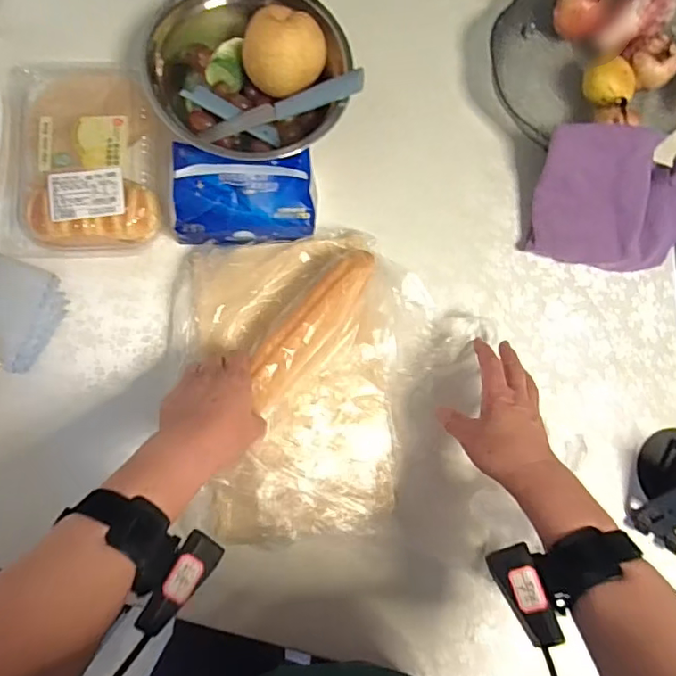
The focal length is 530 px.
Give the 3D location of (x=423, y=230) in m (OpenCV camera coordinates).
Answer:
(0.101, -0.127, 0.631)

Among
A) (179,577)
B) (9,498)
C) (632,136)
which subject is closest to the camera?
(179,577)

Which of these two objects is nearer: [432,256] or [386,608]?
[386,608]

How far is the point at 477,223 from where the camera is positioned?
633mm

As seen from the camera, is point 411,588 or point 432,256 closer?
point 411,588

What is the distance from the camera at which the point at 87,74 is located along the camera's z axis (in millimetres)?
584

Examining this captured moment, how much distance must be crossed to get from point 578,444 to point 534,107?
1.325 ft

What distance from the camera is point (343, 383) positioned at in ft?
1.807

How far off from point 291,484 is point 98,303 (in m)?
0.277

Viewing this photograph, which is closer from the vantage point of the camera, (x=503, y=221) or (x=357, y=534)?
(x=357, y=534)

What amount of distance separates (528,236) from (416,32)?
0.288 meters

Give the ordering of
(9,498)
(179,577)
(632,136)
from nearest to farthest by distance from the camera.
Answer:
(179,577)
(9,498)
(632,136)

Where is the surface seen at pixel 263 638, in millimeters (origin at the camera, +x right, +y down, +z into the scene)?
(-75, 302, 534)

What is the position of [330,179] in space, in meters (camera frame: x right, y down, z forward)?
(-0.009, -0.190, 0.641)

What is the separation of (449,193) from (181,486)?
451mm

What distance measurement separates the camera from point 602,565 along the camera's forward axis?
374 millimetres

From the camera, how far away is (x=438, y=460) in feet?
1.883

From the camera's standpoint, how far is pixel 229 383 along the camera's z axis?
0.453m

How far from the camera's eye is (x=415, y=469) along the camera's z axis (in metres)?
0.572

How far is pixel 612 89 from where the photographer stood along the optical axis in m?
0.608

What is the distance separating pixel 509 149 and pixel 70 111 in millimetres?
503

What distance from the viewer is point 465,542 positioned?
56.9 cm

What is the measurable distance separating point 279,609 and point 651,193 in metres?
0.602
